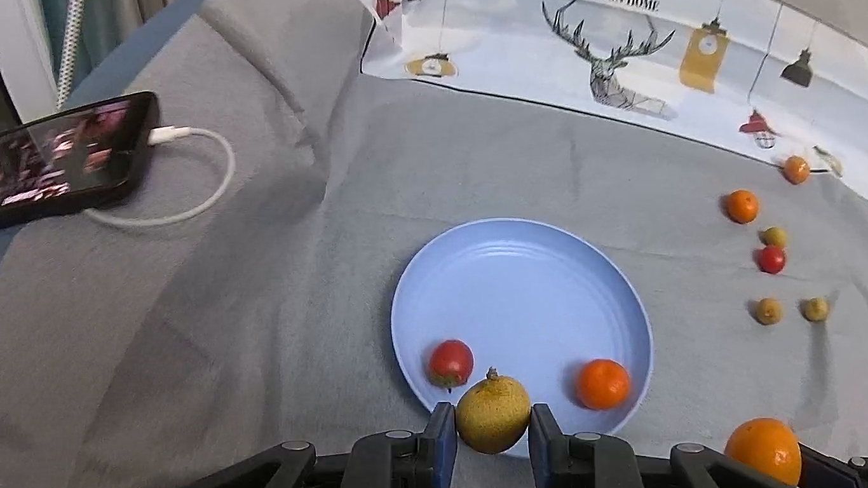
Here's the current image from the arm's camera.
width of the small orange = 0.042m
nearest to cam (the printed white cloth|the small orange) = the small orange
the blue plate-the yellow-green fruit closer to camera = the yellow-green fruit
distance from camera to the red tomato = 0.454m
